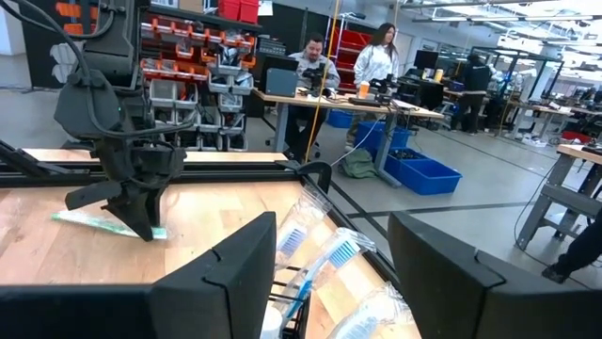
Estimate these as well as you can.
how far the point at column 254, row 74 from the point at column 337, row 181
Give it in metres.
about 1.272 metres

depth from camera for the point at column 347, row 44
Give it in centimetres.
about 444.6 centimetres

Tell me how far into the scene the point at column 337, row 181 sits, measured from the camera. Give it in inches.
about 116.5 inches

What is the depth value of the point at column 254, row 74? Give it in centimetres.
about 229.8 centimetres

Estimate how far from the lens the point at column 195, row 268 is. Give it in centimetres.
about 6.4 centimetres

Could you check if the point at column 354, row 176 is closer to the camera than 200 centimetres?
nope

